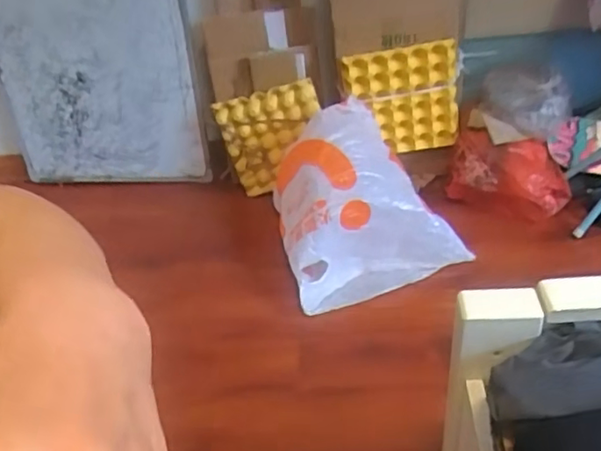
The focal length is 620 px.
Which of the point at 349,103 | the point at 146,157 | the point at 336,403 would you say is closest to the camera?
the point at 336,403

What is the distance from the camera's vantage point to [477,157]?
1545mm

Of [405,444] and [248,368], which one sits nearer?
[405,444]

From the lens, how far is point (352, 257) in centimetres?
147.2

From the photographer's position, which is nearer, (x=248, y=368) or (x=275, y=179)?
(x=248, y=368)

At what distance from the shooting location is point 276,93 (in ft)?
5.44

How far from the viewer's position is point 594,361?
70.1 cm

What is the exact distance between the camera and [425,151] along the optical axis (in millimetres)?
1685

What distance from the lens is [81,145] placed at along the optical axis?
1738 mm

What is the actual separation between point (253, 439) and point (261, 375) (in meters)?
0.15

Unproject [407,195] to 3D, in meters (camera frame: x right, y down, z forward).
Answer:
(0.256, -0.072, 1.471)

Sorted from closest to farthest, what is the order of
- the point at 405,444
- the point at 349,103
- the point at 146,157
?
1. the point at 405,444
2. the point at 349,103
3. the point at 146,157

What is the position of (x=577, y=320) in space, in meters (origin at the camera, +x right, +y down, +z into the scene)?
(0.340, 0.117, 0.755)

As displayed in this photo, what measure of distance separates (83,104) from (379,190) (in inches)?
31.41

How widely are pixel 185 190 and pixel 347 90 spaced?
60.1 cm

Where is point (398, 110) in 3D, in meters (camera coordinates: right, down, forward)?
(0.259, -0.302, 1.625)

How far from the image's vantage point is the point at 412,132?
65.23 inches

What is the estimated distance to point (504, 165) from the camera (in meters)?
1.56

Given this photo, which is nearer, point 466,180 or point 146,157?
point 466,180

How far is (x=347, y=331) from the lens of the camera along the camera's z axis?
140.2cm

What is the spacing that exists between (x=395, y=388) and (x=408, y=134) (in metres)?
0.71

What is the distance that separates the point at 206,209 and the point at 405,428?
0.97 metres

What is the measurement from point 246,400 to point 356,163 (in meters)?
0.61
